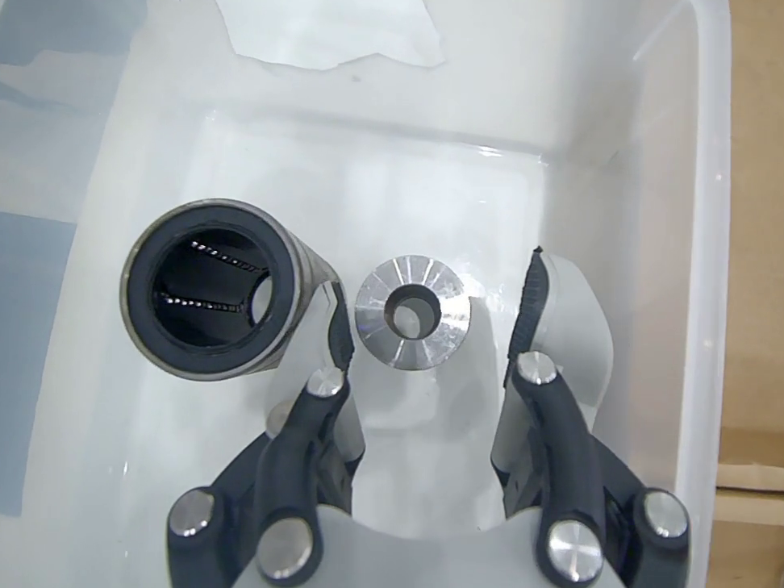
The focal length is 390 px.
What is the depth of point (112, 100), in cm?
15.7
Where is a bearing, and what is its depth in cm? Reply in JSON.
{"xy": [210, 288], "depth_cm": 13.2}
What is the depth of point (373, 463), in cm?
17.0
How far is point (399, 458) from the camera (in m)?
0.17
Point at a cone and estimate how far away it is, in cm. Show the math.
Location: (441, 339)
Opposite edges: (412, 255), (412, 371)
Size in the image = 371 - 255 = 116 px
Physical size ≈ 3.8 cm
Depth = focal length × physical size / size in the image = 390 × 3.8 / 116 = 12.8 cm
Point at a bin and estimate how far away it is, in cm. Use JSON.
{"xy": [706, 139], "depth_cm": 9.2}
